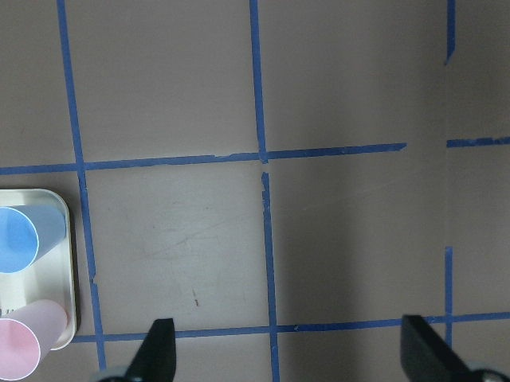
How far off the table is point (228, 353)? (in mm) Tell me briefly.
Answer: It's 0 mm up.
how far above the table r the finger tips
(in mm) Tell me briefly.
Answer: I'd estimate 330 mm.
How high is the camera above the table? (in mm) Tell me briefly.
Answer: It's 482 mm up.
